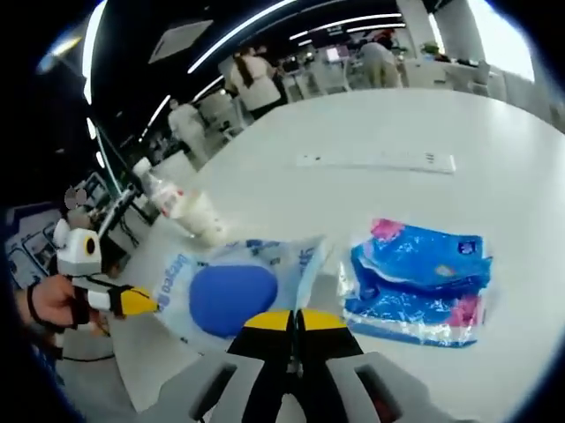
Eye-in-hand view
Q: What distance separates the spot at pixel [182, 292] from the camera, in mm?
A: About 181 mm
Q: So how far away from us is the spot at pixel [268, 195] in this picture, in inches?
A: About 12.3 in
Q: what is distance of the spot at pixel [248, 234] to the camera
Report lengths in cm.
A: About 26.3 cm
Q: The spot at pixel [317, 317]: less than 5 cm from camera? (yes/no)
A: No
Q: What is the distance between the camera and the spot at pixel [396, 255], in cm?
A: About 14.0 cm
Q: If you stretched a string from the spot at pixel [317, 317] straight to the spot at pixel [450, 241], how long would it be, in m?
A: About 0.145 m
